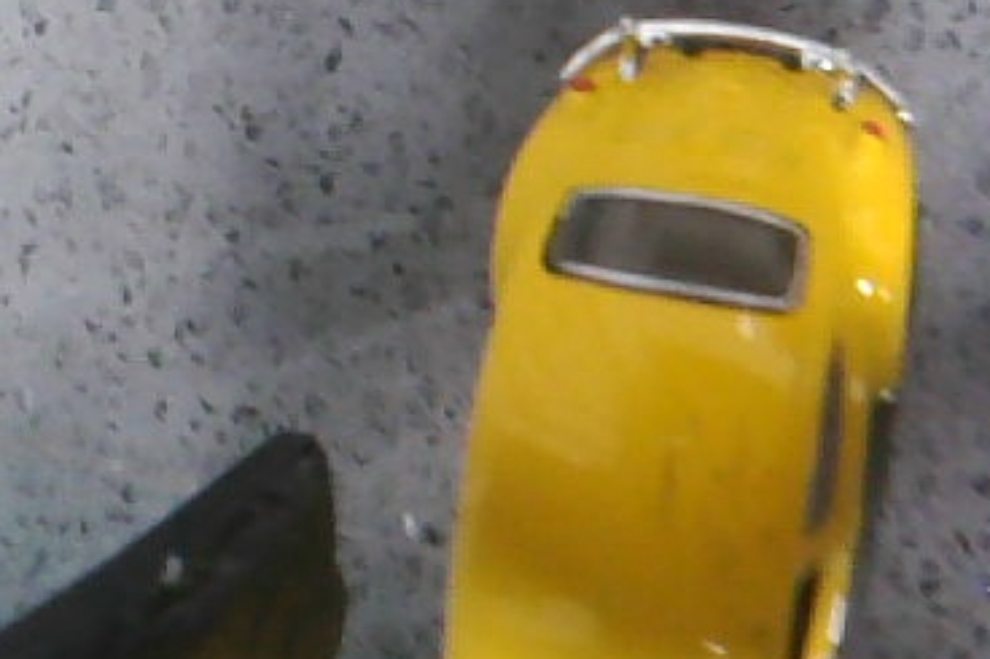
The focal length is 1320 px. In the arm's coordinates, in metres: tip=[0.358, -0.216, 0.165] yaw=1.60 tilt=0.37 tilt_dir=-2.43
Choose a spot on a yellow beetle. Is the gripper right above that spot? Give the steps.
Yellow beetle: at (700, 264)
Spot straight below the gripper: (701, 557)
Error right in the image ≈ -0.002 m
Error up in the image ≈ 0.027 m
Image right, in the arm's axes = (cos(yaw), sin(yaw)) = (cos(1.60), sin(1.60)) = (-0.029, 1.000)
Image up, in the arm's axes = (-sin(yaw), cos(yaw)) = (-1.000, -0.029)
Move = error right × image right + error up × image up = -0.002 × (-0.029, 1.000) + 0.027 × (-1.000, -0.029) = (-0.027, -0.003) m
Target = tip + move = (0.358, -0.216) + (-0.027, -0.003) = (0.331, -0.219) m
Distance to move = √((-0.027)² + (-0.003)²) = 0.027 m
Lined up (within 0.02 m)? 0.027 ≥ 0.02, so no
